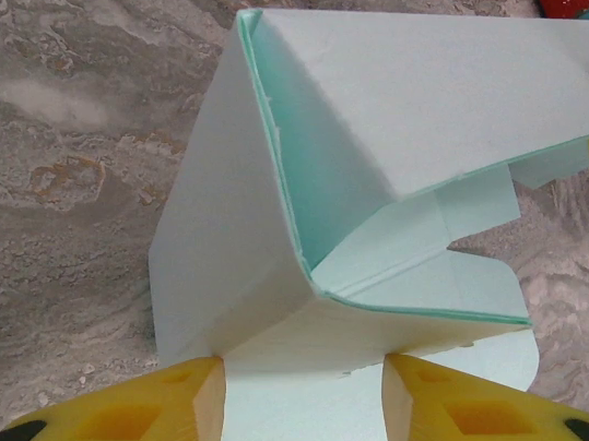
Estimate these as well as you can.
Depth to the point at <106, 198>, please. Use inches. Number only.
Answer: 6
Give me the depth of the point at <82, 106>. Use inches. Number only.
Answer: 6
the depth at the point at <521, 1> (inches)? Number only.
Answer: 12
how far is the point at <521, 1> from the point at <383, 70> in real life
Use inches. Number only.
Answer: 12
Tell me the distance between the camera and the point at <383, 70>. Use inches. Number only.
Answer: 3
What is the distance between the camera and the point at <35, 395> (inches)? Number only.
Answer: 5
Tell me how far into the scene the point at <556, 75> sits, measured from the camera. Use inches. Number only.
Answer: 4
Give the 3D distance separating the point at <106, 198> and the paper box seen at <378, 121>. Use inches. Number only.
Answer: 4
